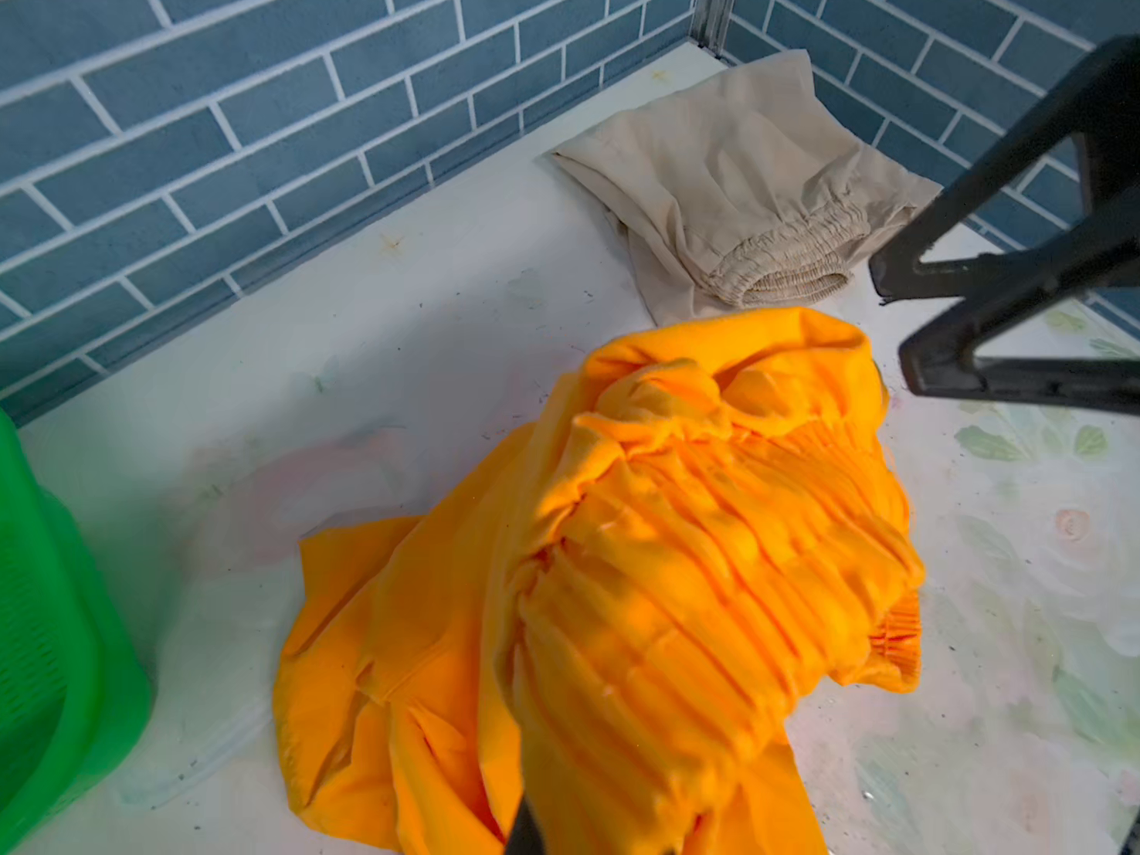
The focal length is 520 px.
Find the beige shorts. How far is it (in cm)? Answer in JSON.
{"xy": [736, 191], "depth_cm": 49.2}
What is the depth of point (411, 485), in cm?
39.6
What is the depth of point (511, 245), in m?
0.503
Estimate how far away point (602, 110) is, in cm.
60.0
